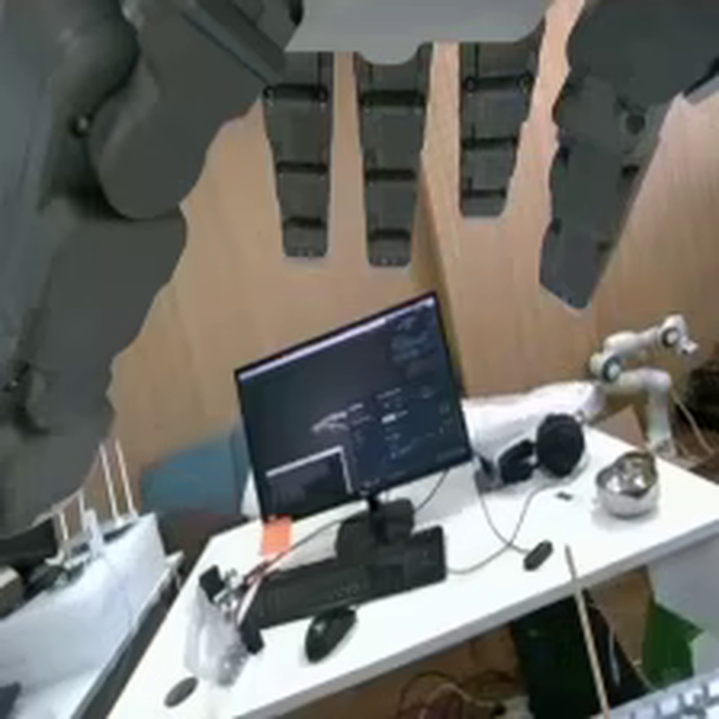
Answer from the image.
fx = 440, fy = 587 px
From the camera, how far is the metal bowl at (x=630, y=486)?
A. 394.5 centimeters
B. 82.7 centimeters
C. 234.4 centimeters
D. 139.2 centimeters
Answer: B
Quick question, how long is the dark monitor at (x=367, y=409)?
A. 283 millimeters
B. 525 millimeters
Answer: B
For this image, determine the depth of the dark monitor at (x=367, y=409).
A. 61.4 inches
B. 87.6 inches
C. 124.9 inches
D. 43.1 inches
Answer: D
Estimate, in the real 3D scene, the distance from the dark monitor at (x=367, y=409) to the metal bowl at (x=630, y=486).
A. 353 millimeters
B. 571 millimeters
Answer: B
